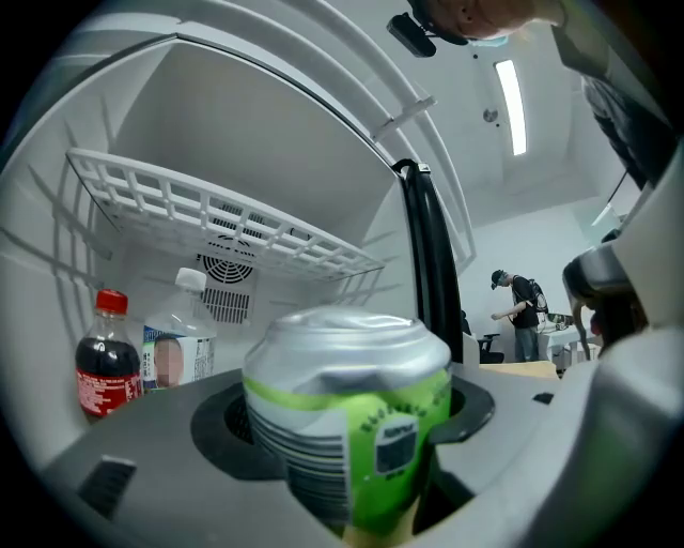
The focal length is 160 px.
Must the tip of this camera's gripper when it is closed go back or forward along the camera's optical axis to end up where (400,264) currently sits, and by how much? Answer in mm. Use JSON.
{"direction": "forward", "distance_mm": 95}

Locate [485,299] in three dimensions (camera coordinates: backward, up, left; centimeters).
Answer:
(-194.8, -34.4, -212.8)

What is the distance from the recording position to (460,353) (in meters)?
0.151

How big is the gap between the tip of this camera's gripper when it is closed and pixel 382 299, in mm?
113

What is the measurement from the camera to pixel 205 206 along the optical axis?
0.100 meters

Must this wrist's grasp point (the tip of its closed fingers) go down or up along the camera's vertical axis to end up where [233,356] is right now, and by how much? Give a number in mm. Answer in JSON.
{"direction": "down", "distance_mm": 72}

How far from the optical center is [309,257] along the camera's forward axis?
0.202 metres

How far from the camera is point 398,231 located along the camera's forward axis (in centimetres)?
21.9

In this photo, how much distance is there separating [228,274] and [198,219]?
0.387ft

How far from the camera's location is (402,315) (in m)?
0.186

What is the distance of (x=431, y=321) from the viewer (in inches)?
6.81

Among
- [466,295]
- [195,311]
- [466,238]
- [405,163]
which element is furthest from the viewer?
[466,295]

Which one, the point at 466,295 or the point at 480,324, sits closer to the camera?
the point at 480,324

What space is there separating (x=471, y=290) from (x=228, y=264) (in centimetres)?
292.1

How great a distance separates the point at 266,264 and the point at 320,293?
0.122 metres

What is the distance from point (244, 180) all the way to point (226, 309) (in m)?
0.215

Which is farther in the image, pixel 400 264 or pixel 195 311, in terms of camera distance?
pixel 400 264

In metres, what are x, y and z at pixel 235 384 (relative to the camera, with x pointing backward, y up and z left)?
(-0.067, -0.058, 0.057)

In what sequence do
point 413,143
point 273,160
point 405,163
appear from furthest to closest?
point 413,143 > point 405,163 > point 273,160

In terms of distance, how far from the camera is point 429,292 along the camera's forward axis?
0.183 m

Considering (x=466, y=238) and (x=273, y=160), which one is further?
(x=466, y=238)

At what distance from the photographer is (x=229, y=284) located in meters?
0.218

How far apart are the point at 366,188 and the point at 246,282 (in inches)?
10.07

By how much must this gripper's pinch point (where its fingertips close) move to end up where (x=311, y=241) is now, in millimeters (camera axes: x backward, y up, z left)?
(-50, 89, 41)

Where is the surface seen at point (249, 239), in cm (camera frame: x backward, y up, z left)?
(-15.5, 3.9, 10.0)

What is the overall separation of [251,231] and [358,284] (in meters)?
0.210

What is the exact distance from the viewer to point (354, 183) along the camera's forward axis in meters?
0.251
